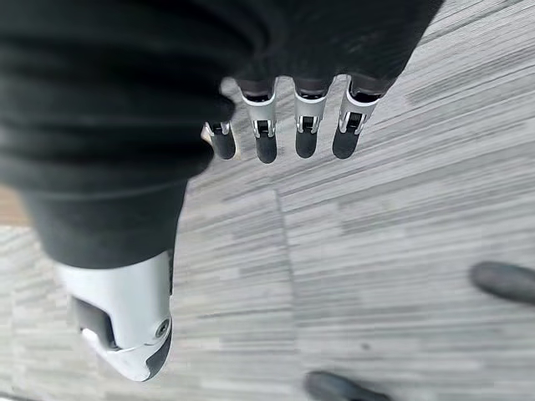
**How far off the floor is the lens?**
The camera is at 0.648 m.

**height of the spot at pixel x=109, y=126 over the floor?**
It's 0.614 m up.

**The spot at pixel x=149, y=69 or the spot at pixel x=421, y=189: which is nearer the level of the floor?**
It's the spot at pixel x=421, y=189.

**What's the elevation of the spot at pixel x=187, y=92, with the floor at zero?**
Its height is 0.604 m.

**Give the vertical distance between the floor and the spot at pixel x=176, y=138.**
Its height is 0.602 m.

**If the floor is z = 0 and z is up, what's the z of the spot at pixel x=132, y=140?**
Its height is 0.610 m.

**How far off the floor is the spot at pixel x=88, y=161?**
It's 0.615 m up.

